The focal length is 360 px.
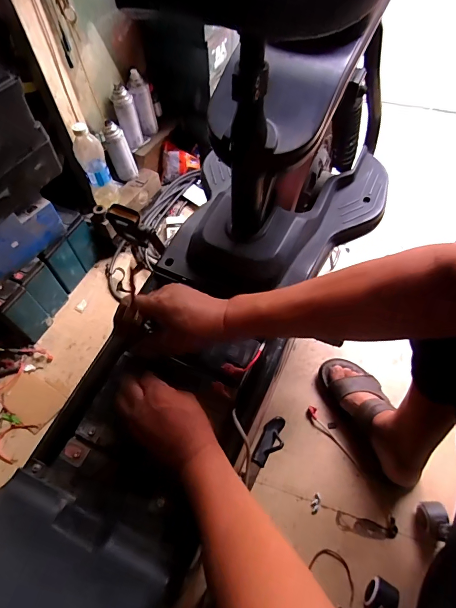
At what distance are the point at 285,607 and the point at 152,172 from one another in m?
1.043

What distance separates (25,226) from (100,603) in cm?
72.0

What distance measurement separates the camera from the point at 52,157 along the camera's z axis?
0.764 m

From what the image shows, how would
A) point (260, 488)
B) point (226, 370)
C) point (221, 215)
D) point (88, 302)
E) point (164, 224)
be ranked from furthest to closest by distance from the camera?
point (164, 224) → point (88, 302) → point (260, 488) → point (221, 215) → point (226, 370)

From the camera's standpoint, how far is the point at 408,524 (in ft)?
2.252

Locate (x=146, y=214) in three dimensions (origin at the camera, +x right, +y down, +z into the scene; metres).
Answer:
(-0.252, -0.275, 1.104)

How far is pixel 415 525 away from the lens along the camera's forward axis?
0.688 meters

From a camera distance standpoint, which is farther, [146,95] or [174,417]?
[146,95]

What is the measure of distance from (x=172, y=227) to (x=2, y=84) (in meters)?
0.519

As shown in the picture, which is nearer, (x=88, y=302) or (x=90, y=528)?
(x=90, y=528)

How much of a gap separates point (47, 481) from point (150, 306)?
258 mm

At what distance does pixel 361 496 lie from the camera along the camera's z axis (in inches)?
28.12

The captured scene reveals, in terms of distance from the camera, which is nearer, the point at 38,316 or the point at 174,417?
the point at 174,417

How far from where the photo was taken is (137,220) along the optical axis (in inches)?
21.96

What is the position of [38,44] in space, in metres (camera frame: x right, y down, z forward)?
(-0.378, -0.518, 0.715)

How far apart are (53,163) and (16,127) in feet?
0.317

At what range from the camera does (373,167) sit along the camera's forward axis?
0.722m

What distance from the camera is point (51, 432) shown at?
0.481m

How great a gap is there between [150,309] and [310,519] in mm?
547

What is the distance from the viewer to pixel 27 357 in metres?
0.886

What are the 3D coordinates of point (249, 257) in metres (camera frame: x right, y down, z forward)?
(0.032, -0.071, 0.547)

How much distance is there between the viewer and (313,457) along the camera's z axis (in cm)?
75.4

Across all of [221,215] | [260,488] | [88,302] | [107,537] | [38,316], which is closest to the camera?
[107,537]
